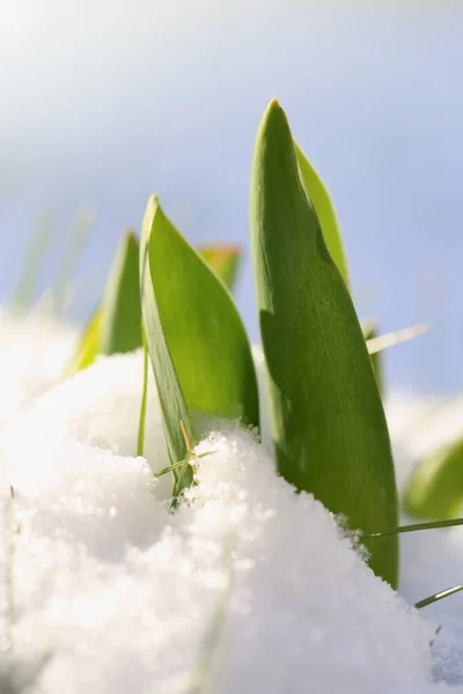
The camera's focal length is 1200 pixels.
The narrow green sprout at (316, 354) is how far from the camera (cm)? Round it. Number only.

23

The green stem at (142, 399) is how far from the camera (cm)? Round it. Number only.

25

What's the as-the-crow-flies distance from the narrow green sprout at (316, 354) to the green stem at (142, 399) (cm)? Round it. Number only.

4

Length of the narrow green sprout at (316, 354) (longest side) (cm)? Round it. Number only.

10

